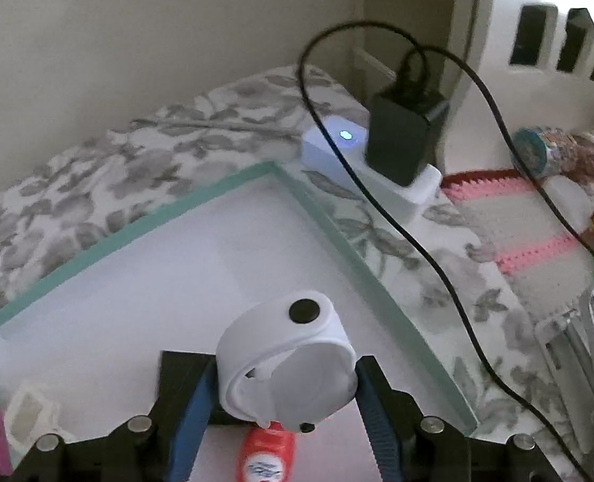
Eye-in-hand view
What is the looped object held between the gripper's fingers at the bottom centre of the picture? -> It is a white band, resembling a wristband, with a dark oval spot on it.
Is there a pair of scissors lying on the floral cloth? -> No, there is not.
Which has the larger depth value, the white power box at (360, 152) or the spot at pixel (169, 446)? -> the white power box at (360, 152)
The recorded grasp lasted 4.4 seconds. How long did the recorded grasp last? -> The recorded grasp lasted 4.4 seconds.
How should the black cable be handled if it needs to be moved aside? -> It should be lifted gently along its length, without pulling sharply on the plugged-in end.
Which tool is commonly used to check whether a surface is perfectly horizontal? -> A spirit level.
